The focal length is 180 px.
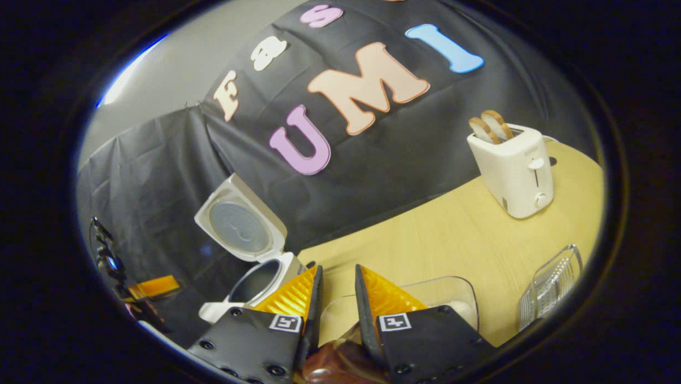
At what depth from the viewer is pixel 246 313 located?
0.06 m

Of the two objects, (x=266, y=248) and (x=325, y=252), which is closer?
(x=266, y=248)

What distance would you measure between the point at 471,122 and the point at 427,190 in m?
0.35

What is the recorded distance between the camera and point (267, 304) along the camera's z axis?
0.08 metres

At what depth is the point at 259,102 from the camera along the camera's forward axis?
2.265 feet

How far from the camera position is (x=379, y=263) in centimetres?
40.8

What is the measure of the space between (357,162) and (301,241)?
57.5 cm

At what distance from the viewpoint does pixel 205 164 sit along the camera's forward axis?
2.783ft

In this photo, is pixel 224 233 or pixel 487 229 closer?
pixel 487 229

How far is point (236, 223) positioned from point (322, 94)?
58.0cm

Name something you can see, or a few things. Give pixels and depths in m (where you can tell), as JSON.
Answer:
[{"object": "dark brown wooden spoon", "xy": [340, 368]}, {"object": "pale wooden table", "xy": [428, 242], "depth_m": 0.372}]

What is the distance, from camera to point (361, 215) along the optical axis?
737 mm

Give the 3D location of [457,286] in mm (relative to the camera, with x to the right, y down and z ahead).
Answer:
(202, 181, 210)

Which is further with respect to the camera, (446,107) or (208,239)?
(208,239)

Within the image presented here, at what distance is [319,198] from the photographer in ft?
2.55

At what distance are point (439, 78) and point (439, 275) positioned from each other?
63.7 centimetres

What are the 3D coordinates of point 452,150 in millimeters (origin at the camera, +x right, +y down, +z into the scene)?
(380, -163, 496)

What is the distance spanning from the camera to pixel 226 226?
1.317ft
